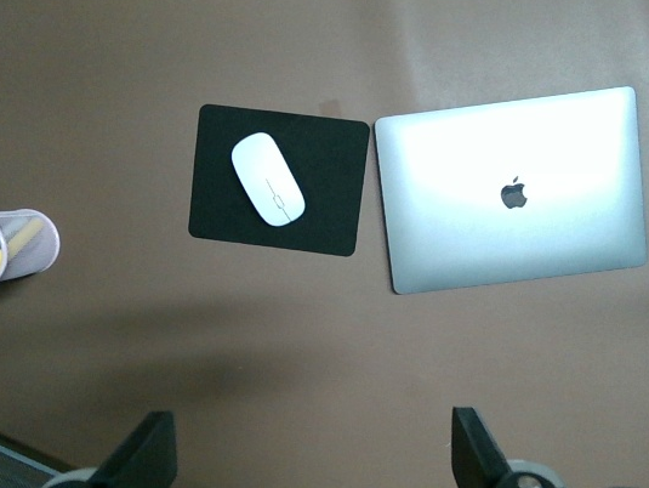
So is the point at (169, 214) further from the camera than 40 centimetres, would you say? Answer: Yes
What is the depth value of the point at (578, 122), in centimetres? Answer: 53.1 centimetres
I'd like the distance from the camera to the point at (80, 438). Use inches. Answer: 24.5 inches
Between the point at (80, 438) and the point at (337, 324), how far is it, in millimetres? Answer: 370 millimetres
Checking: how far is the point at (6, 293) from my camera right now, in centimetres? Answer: 61.3 centimetres
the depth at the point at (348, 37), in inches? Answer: 21.6 inches
